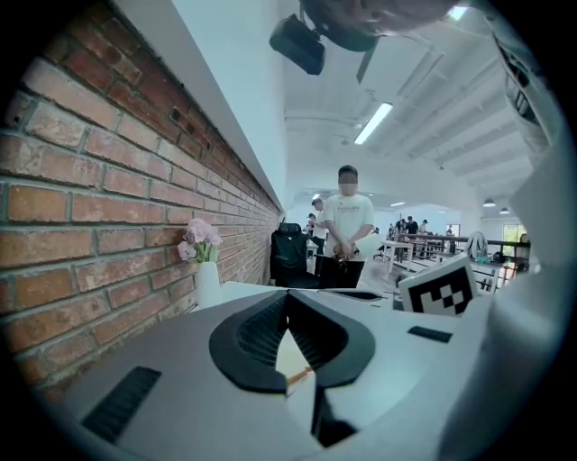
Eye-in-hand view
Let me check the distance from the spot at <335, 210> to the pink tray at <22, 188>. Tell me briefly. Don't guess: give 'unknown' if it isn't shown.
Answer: unknown
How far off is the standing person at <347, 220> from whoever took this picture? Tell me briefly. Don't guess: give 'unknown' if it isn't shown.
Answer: I'd say 3.5 feet.
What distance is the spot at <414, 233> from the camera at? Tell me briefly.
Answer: 11.3 feet, roughly.
